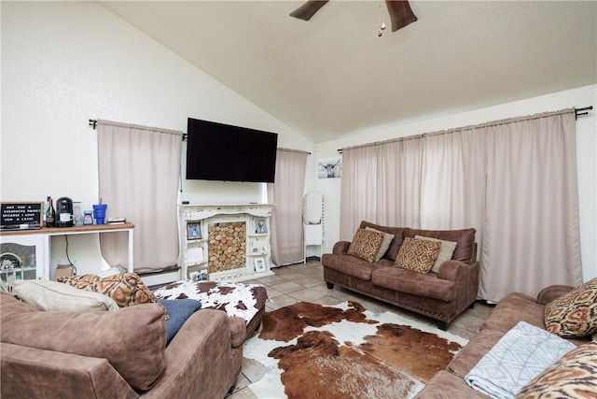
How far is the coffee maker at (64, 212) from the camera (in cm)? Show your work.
Edge pixels: (64, 196), (64, 227)
True size ≈ 31.6 cm
Apparent size = 227 - 196 = 31 px
Focal length ≈ 270 px
Distance from the camera = focal length * true size / apparent size = 270 * 31.6 / 31 = 275.2 cm
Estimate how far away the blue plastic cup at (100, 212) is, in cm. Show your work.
Edge pixels: (99, 203), (99, 224)
True size ≈ 23.8 cm
Apparent size = 224 - 203 = 21 px
Distance from the camera = focal length * true size / apparent size = 270 * 23.8 / 21 = 306.0 cm
